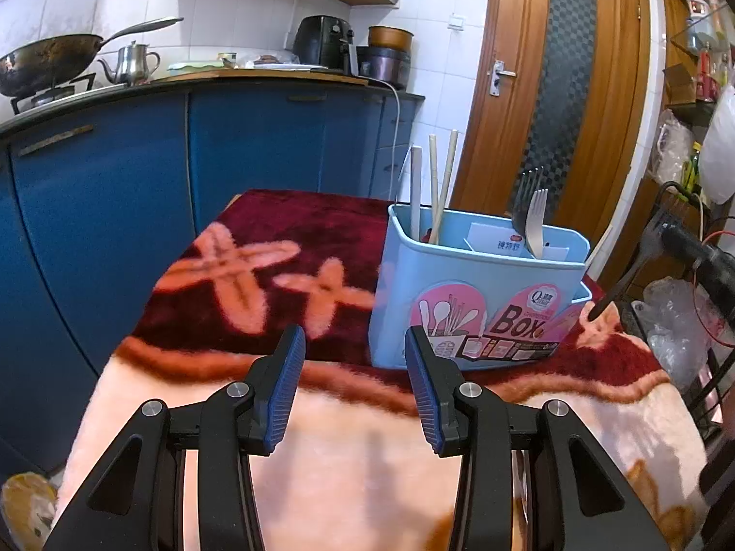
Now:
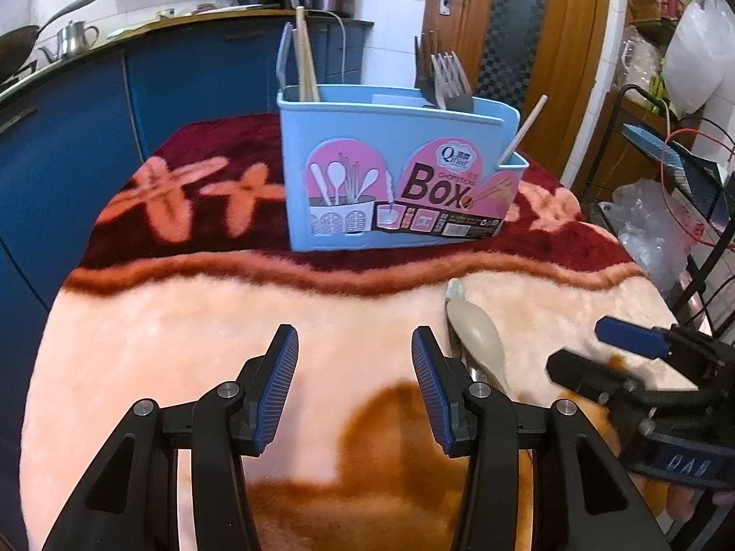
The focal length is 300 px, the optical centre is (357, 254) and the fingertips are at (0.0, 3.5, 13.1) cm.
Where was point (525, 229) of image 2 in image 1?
[573, 344]
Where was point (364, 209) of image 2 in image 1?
[455, 340]
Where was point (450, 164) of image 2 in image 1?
[536, 305]
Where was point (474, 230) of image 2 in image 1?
[537, 353]
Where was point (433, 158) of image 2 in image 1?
[524, 300]
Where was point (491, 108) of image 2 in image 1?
[563, 237]
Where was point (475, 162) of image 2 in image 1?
[554, 301]
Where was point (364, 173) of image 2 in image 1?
[466, 312]
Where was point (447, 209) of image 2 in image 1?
[521, 339]
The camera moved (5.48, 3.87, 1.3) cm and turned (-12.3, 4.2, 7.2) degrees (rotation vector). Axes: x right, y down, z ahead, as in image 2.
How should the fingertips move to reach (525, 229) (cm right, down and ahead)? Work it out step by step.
In image 1: (573, 344)
Lens distortion: too large to triangulate
Depth by eye ≈ 26.8 cm
Right of the camera ≈ 16.9 cm
Down from the camera ≈ -2.6 cm
Offset = (right, down, depth) - fingertips = (16.9, -2.6, 26.8) - (0.0, 3.5, 13.1) = (16.9, -6.1, 13.7) cm
If I closed now, would that point be between the fingertips? no
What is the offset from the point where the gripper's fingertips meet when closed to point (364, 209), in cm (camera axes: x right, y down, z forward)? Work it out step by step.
In image 1: (455, 340)
Lens distortion: too large to triangulate
Depth by eye ≈ 19.9 cm
Right of the camera = (x - centre x) × depth / focal length = (364 - 357) × 19.9 / 300 = 0.5 cm
Down from the camera = (y - centre y) × depth / focal length = (209 - 254) × 19.9 / 300 = -3.0 cm
Offset = (right, down, depth) - fingertips = (0.5, -3.0, 19.9) - (0.0, 3.5, 13.1) = (0.5, -6.5, 6.8) cm
If I closed now, would that point be between the fingertips? no
